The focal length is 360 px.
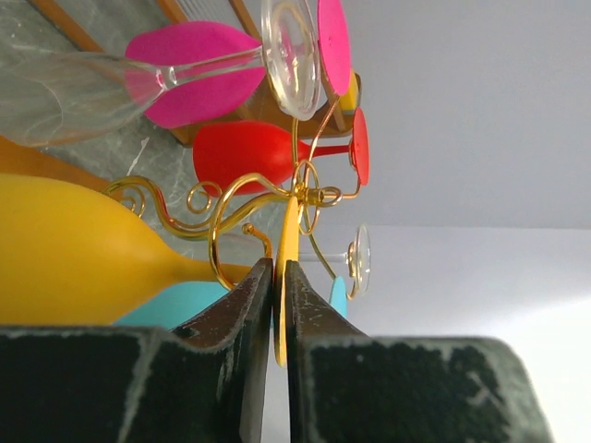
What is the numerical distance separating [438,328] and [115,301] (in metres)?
0.895

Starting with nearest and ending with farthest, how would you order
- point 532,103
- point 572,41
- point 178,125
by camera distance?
point 178,125, point 572,41, point 532,103

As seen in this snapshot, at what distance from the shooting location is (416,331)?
0.918m

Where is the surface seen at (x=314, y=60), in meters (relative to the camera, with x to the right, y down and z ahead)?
(0.012, -0.095, 0.210)

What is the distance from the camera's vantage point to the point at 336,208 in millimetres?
1111

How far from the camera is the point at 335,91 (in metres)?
0.262

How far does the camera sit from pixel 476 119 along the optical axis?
74.8 cm

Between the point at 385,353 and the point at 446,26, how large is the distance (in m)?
0.722

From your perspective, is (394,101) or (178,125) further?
(394,101)

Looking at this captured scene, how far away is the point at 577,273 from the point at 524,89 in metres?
0.511

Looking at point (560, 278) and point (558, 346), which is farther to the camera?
point (560, 278)

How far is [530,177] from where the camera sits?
838mm

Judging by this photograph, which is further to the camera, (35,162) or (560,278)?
(560,278)

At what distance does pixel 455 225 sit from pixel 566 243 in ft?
0.887

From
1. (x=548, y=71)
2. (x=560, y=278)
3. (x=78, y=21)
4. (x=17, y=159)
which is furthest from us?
(x=560, y=278)

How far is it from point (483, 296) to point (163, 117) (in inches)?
35.47

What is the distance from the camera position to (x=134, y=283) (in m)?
0.172

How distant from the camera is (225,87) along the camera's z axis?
291 mm

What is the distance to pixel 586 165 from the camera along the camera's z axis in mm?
771

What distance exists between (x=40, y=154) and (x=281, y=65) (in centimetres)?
33.6

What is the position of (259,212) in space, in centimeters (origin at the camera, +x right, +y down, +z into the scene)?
(-8.8, -2.9, 92.3)

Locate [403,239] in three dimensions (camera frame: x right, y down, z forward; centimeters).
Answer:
(32.3, 4.6, 107.7)

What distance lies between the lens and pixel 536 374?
2.629 ft
